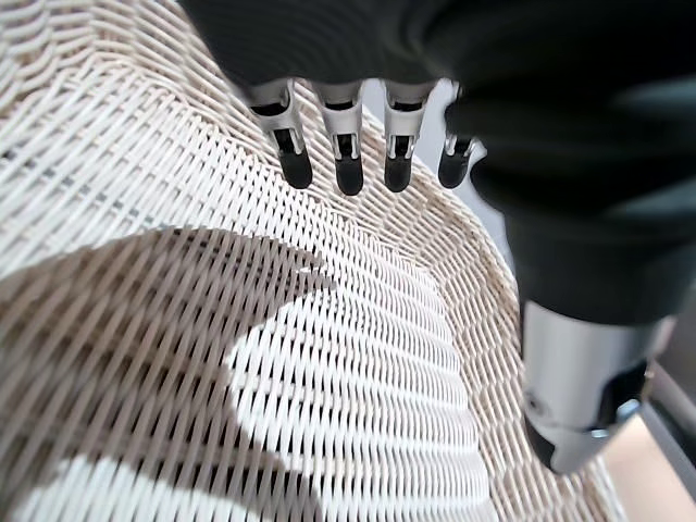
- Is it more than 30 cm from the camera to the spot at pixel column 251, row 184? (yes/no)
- No
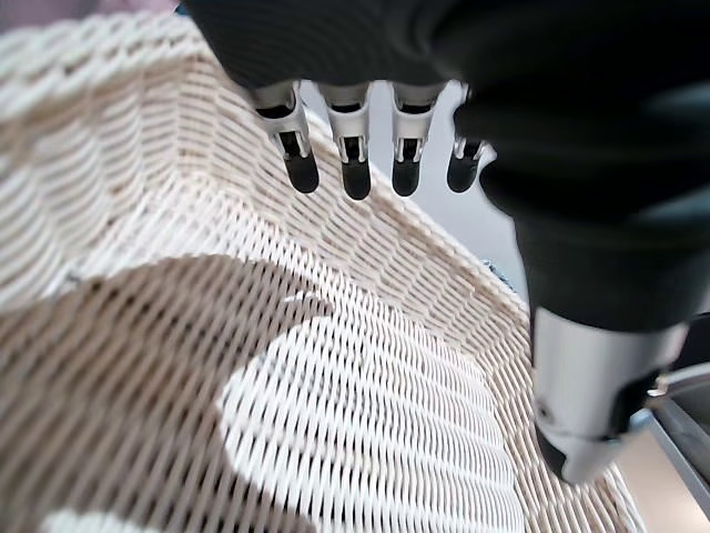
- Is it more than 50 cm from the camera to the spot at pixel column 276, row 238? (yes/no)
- No
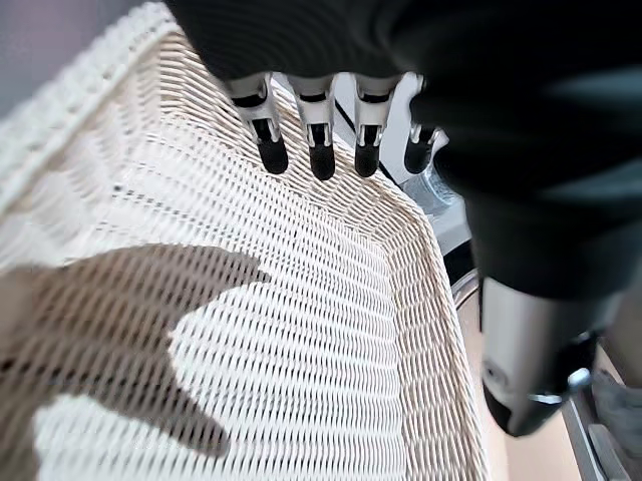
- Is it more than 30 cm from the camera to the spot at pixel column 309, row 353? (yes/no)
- No
